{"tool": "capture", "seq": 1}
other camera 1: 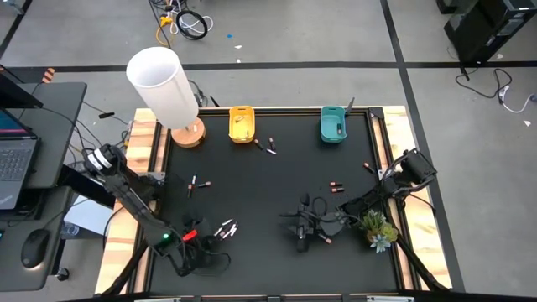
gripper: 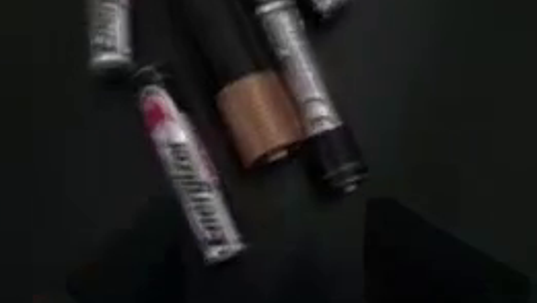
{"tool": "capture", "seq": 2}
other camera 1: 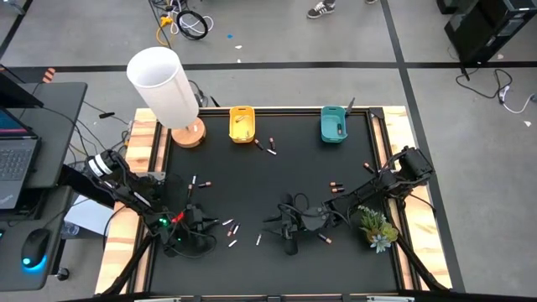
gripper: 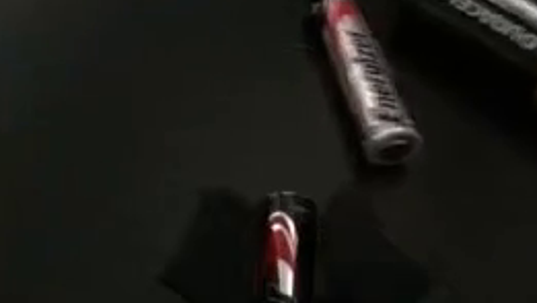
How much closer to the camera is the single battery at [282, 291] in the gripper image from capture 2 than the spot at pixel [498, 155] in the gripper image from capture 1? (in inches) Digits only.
2.5

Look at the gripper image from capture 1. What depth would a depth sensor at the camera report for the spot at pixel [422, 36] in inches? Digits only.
6.1

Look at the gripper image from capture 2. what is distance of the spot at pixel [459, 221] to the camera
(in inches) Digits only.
4.2

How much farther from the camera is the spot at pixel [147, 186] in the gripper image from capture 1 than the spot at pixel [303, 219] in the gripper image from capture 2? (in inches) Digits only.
1.6

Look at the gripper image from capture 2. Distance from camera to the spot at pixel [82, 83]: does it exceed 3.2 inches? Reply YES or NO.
YES.

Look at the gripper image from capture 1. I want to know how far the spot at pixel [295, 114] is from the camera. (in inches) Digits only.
5.6

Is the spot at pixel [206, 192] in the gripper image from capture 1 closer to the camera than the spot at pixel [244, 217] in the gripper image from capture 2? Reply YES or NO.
NO.

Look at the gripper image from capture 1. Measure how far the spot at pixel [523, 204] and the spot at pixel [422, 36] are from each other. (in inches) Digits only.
1.7

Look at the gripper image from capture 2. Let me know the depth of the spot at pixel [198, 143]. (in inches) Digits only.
4.2

